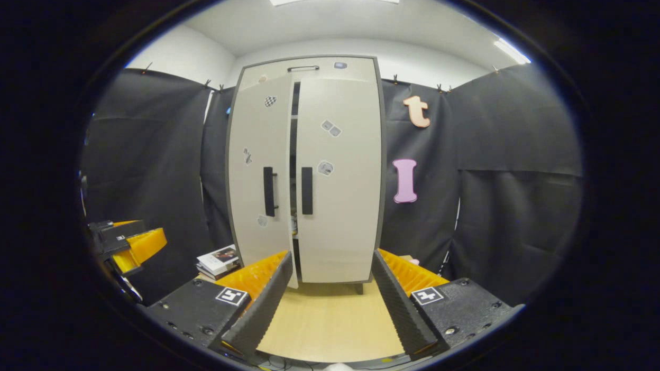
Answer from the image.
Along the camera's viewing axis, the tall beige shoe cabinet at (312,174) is 18 inches out.
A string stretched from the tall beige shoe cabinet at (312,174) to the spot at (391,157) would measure 29 inches.
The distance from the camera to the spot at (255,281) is 4 inches.
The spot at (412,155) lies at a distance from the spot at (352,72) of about 29 inches.
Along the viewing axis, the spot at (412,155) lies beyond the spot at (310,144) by 22 inches.
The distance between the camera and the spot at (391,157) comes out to 40 inches.
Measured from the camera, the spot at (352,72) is 18 inches away.
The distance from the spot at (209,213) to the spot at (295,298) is 38 inches.
